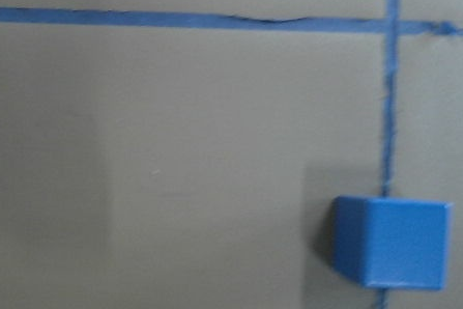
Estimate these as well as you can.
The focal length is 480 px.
Input: After spinning the image half a turn, is the blue block near [392, 241] on the right-hand side?
Output: No
Input: For the shortest reach from an image edge to the blue block near [392, 241], should the arm enter from the left or right edge?
Output: Right
